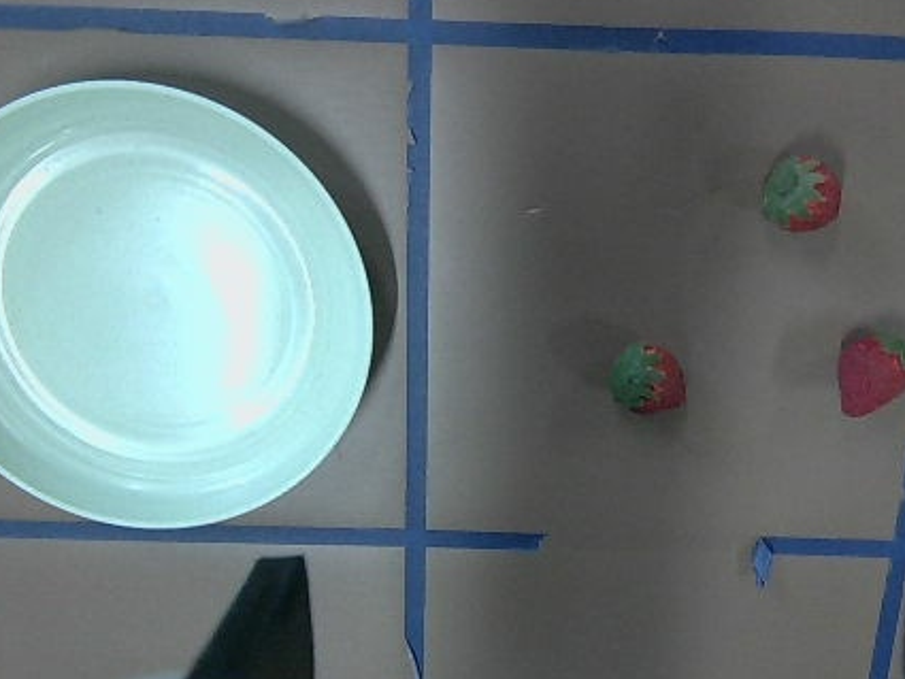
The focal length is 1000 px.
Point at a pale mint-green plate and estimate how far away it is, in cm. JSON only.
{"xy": [137, 301], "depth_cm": 43.8}
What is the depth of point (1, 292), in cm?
43.2
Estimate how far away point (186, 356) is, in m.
0.45
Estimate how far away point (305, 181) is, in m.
0.41
